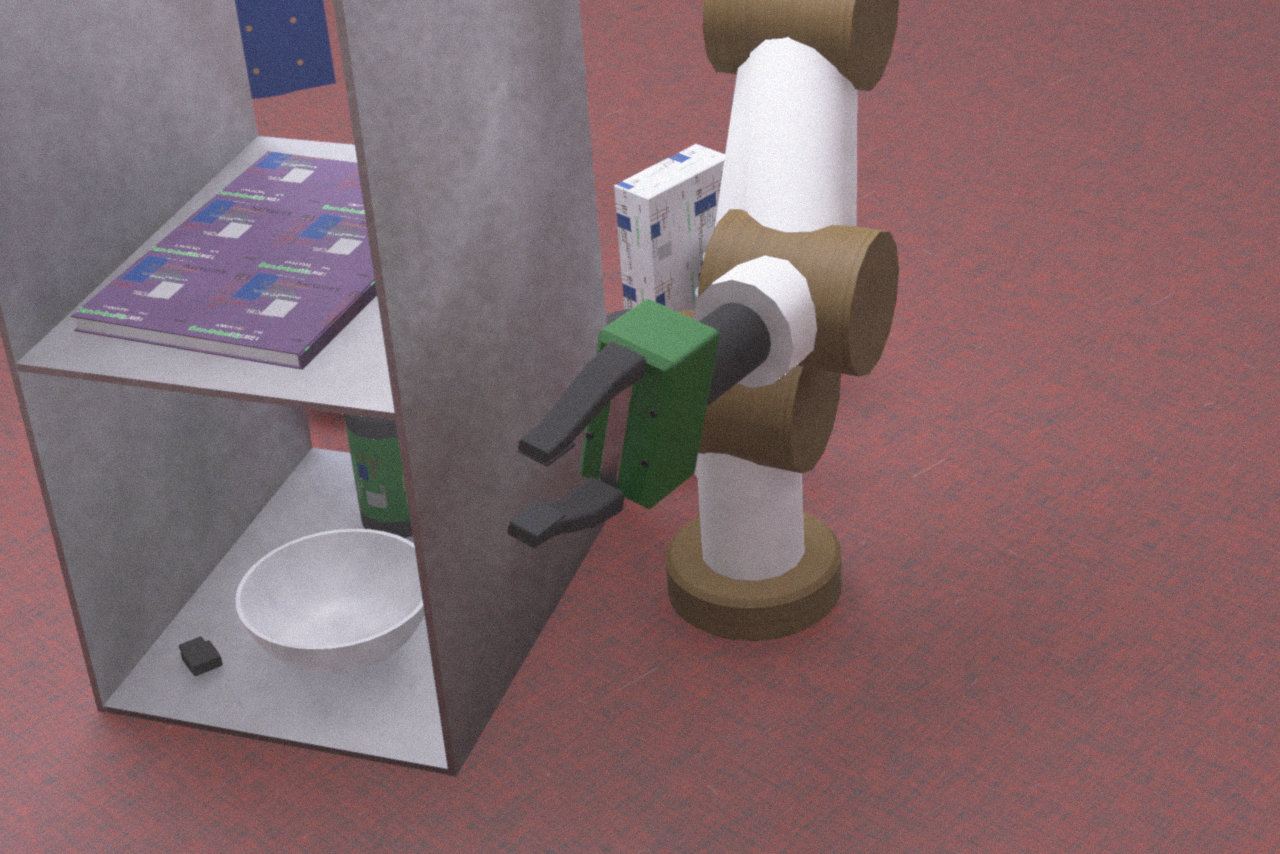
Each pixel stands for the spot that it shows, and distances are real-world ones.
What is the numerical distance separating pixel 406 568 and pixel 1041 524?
1.486ft

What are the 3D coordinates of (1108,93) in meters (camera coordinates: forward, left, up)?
(2.183, -0.462, 0.329)

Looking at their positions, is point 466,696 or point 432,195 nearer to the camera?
point 432,195

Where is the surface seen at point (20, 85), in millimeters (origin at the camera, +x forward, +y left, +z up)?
(1300, 363, 200)

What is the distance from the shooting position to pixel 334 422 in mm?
1764

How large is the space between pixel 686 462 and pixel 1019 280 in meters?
0.687

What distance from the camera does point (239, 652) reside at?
1513 mm

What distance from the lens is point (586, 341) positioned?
5.033 feet

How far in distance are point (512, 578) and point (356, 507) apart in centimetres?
24.0

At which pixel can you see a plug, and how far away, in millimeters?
[200,656], 1497 millimeters

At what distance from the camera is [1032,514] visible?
5.236 feet

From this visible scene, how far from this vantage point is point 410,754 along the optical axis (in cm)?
141.2

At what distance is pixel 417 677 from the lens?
4.846 feet

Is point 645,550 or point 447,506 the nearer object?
point 447,506

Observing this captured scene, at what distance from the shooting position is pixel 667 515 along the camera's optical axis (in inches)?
63.98

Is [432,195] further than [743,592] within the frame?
No

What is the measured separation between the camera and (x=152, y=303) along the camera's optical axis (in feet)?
4.458

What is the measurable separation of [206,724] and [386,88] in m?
0.486
